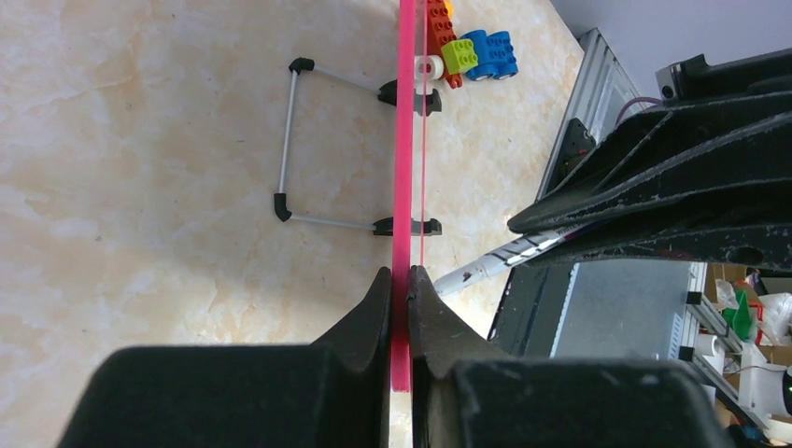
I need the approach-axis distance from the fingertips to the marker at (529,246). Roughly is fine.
I'd say 0.02 m.
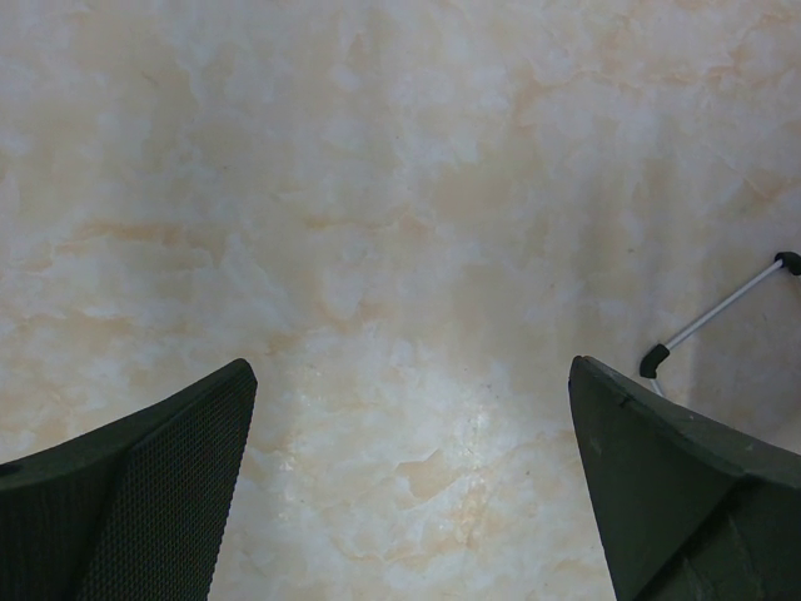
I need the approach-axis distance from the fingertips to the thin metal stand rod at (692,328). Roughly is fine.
I'd say 0.15 m.
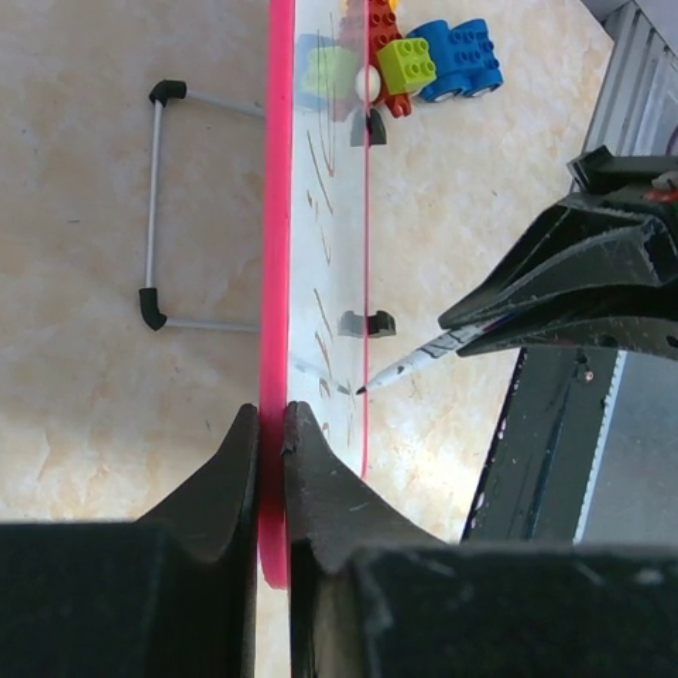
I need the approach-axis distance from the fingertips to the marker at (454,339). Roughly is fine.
I'd say 0.11 m.
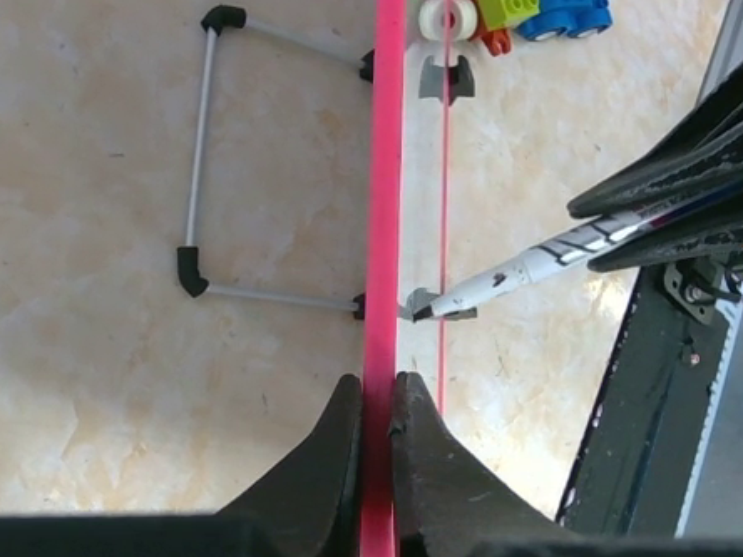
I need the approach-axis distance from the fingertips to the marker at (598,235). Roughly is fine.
I'd say 0.06 m.
